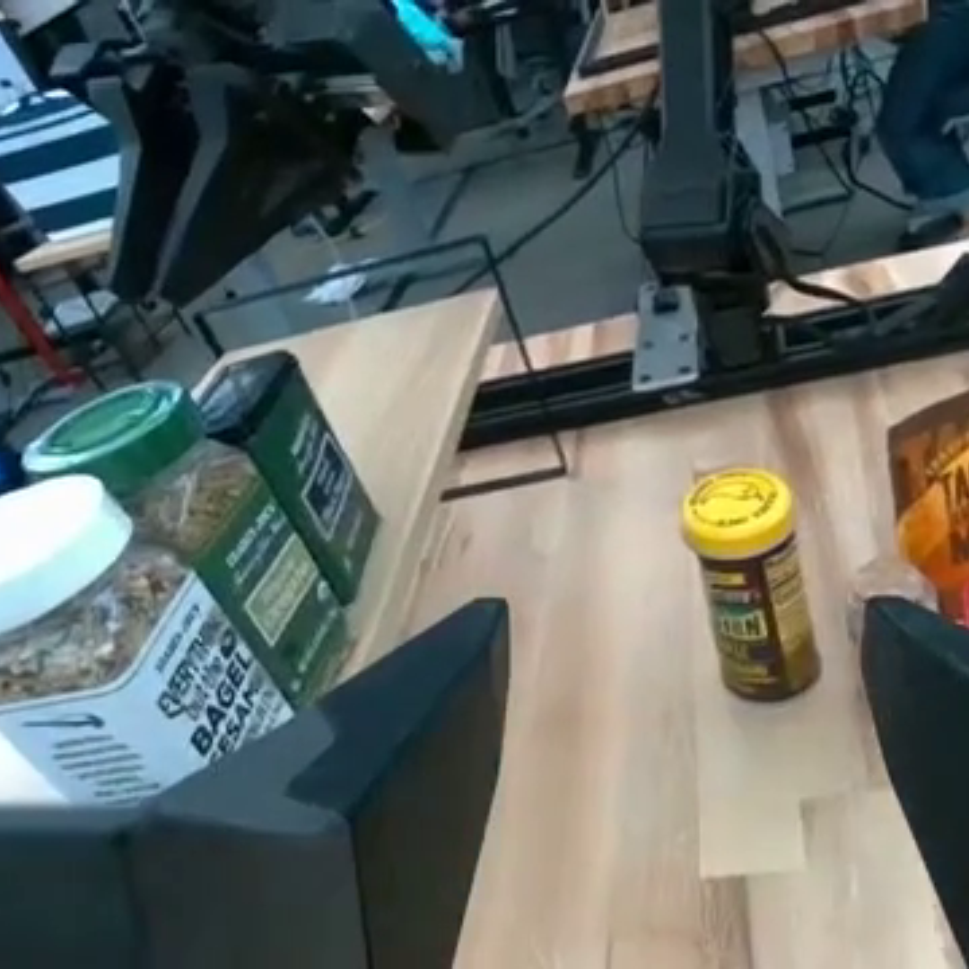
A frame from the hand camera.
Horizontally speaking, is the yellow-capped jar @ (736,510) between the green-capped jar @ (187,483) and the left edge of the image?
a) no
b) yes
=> a
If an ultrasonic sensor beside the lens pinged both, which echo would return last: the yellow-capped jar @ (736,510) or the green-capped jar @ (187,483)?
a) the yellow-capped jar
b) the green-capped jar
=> a
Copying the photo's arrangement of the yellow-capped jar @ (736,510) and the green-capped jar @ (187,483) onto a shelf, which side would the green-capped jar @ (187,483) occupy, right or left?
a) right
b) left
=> b
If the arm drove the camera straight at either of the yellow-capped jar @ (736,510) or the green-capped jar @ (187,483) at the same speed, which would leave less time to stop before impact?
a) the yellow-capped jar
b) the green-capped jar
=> b
